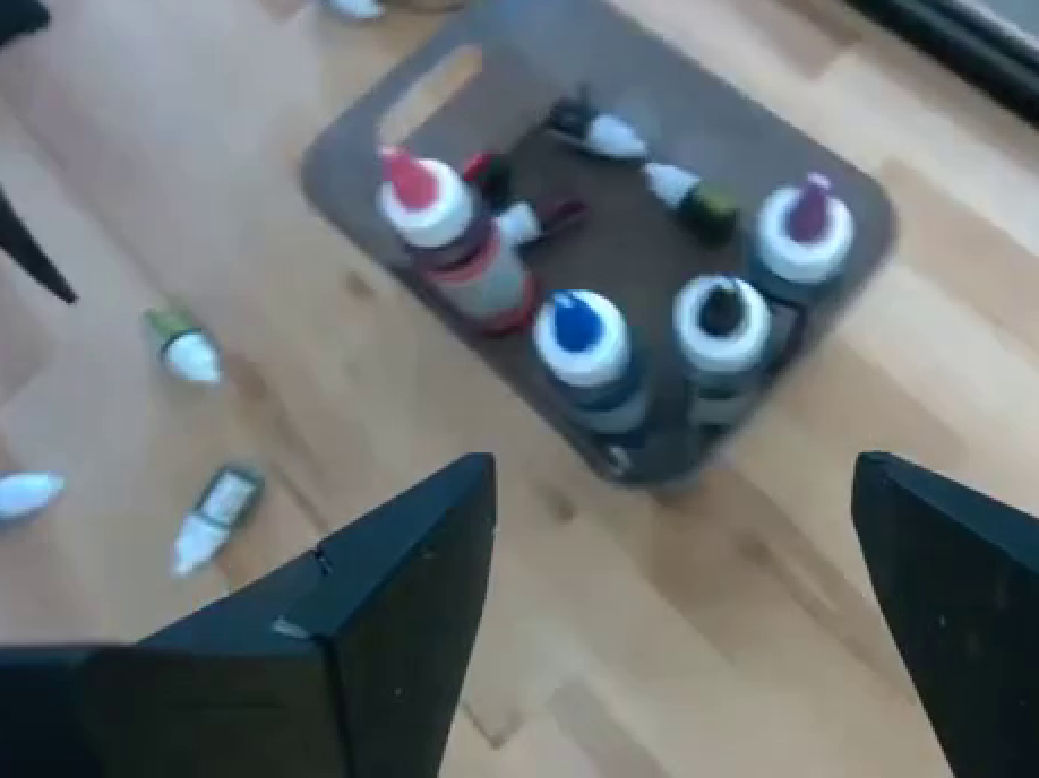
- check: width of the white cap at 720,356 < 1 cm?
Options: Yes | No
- No
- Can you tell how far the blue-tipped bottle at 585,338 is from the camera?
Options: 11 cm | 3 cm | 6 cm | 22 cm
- 22 cm
